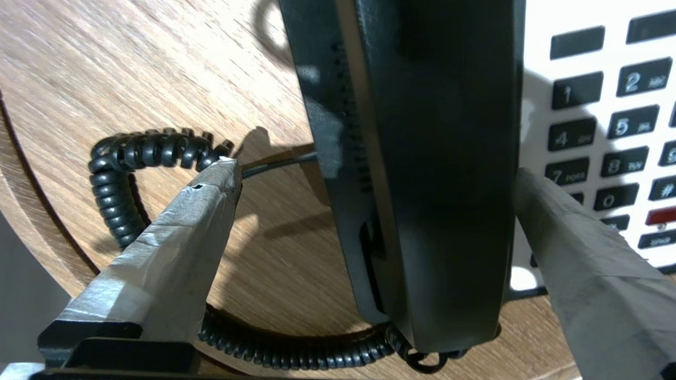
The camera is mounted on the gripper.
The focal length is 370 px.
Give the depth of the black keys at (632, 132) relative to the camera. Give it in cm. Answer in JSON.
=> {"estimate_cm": 13.2}
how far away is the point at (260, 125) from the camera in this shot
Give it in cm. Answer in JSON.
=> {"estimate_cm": 17.4}
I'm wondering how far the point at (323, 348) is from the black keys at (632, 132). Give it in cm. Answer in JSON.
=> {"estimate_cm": 18.2}
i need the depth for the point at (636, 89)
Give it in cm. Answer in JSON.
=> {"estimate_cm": 12.5}
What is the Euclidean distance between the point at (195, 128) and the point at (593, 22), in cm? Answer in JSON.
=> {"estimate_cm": 16.0}
